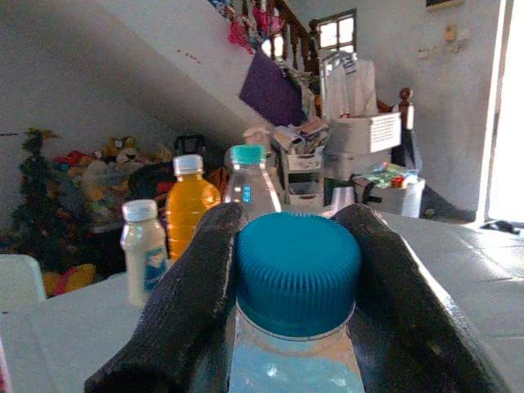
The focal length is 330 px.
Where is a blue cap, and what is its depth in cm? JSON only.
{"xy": [299, 261], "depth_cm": 7.2}
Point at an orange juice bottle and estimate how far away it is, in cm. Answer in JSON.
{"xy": [191, 196], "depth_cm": 36.7}
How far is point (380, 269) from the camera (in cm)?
6.7
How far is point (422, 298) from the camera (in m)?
0.061
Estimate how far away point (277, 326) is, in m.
0.073
